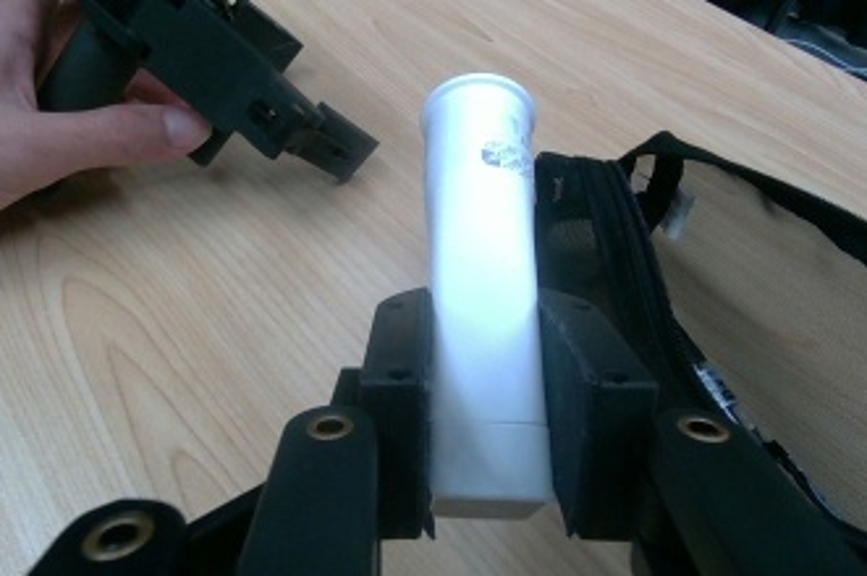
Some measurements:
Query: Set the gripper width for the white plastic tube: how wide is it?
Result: 2.0 cm
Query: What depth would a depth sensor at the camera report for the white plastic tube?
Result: 11.4 cm
